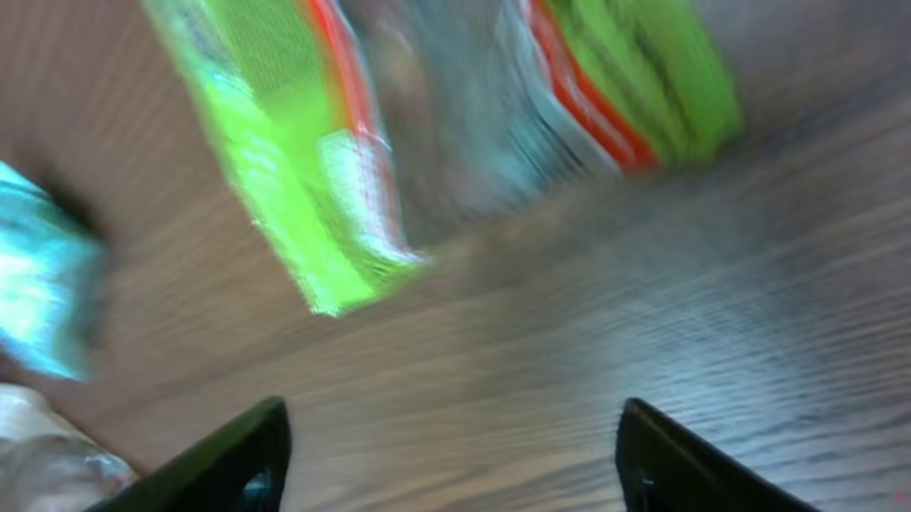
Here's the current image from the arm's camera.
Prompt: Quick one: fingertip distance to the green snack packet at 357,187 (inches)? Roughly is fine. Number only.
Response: 4

